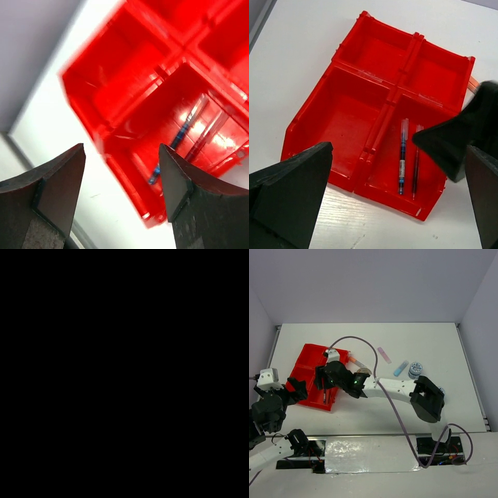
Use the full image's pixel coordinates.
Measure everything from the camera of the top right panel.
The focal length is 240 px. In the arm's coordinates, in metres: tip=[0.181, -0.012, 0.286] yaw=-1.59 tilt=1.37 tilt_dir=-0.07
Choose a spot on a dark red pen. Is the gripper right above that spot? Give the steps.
Dark red pen: pixel (417, 162)
Where the gripper would land: (362, 210)
Gap right in the image ≈ 0.089 m
Gap up in the image ≈ 0.084 m
Image right, in the arm's axes = (cos(yaw), sin(yaw)) = (cos(-1.59), sin(-1.59)) = (-0.019, -1.000)
Image up, in the arm's axes = (-sin(yaw), cos(yaw)) = (1.000, -0.019)
Move = gap right * image right + gap up * image up = 0.089 * (-0.019, -1.000) + 0.084 * (1.000, -0.019) = (0.082, -0.091) m
New position = tip + move = (0.181, -0.012) + (0.082, -0.091) = (0.263, -0.103) m
Length of the move = sqrt(0.082^2 + (-0.091)^2) = 0.122 m
Lined up (within 0.02 m)? 0.122 >= 0.02, so no
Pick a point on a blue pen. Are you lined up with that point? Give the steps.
Blue pen: pixel (402, 156)
Where the gripper would land: (362, 210)
Gap right in the image ≈ 0.062 m
Gap up in the image ≈ 0.092 m
Image right, in the arm's axes = (cos(yaw), sin(yaw)) = (cos(-1.59), sin(-1.59)) = (-0.019, -1.000)
Image up, in the arm's axes = (-sin(yaw), cos(yaw)) = (1.000, -0.019)
Move = gap right * image right + gap up * image up = 0.062 * (-0.019, -1.000) + 0.092 * (1.000, -0.019) = (0.091, -0.064) m
New position = tip + move = (0.181, -0.012) + (0.091, -0.064) = (0.272, -0.076) m
Length of the move = sqrt(0.091^2 + (-0.064)^2) = 0.111 m
Lined up (within 0.02 m)? 0.111 >= 0.02, so no
